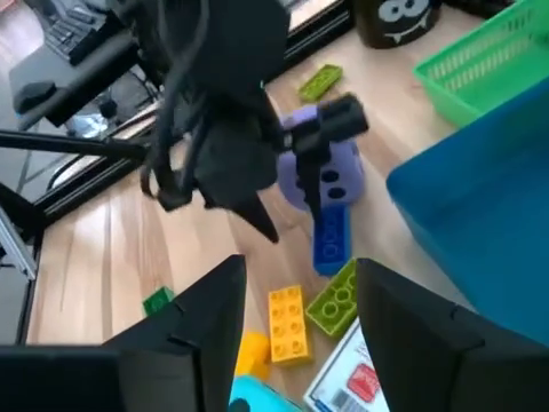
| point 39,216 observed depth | 0.63m |
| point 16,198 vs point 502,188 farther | Point 16,198 |
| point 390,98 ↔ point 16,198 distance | 0.59m |
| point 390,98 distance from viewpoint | 0.46m |
